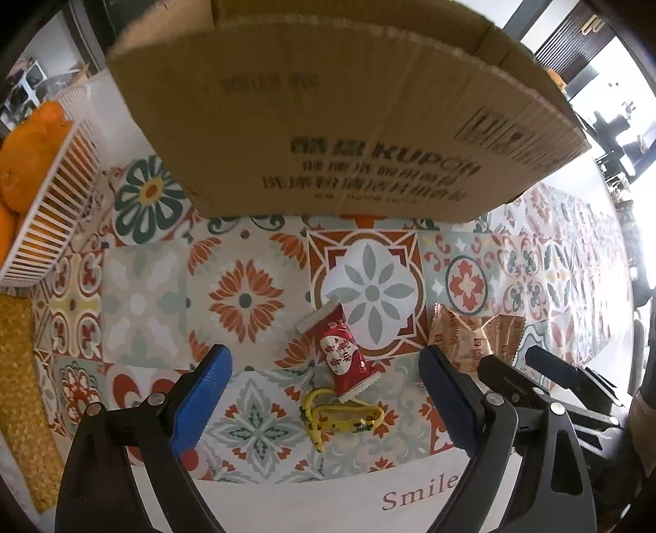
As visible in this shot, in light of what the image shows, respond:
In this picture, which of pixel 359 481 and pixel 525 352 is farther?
pixel 525 352

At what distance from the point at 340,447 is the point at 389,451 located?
1.65 inches

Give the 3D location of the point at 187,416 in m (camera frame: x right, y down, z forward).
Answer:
(-0.046, 0.046, 0.066)

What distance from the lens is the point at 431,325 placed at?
0.186 metres

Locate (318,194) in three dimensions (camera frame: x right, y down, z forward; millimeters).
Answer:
(-4, -52, 152)

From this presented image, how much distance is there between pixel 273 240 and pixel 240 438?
5.96 inches

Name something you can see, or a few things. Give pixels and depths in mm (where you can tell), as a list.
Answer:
- yellow strap [340, 416]
- tall cardboard box [328, 111]: 80 mm
- red snack packet [342, 353]: 155 mm

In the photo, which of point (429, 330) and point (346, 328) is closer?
point (346, 328)

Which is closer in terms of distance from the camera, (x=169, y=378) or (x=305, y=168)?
(x=305, y=168)

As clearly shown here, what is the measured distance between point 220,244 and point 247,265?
1.09 inches

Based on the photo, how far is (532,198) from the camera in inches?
9.41

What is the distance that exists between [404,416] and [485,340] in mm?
86

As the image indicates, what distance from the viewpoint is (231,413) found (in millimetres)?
155

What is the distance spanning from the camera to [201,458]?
0.143 m

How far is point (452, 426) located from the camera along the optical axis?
7.1 centimetres

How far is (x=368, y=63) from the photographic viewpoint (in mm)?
57

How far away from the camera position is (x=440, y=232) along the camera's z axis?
8.00 inches

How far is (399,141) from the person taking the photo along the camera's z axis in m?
0.098
